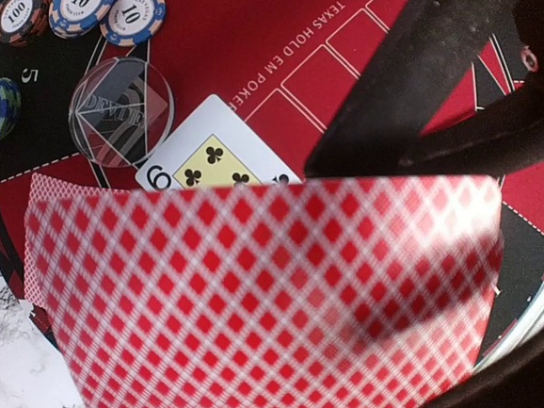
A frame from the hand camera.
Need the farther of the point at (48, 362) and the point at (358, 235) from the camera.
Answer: Probably the point at (48, 362).
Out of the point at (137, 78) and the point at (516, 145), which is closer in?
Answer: The nearer one is the point at (516, 145).
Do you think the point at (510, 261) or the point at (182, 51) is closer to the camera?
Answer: The closer one is the point at (182, 51).
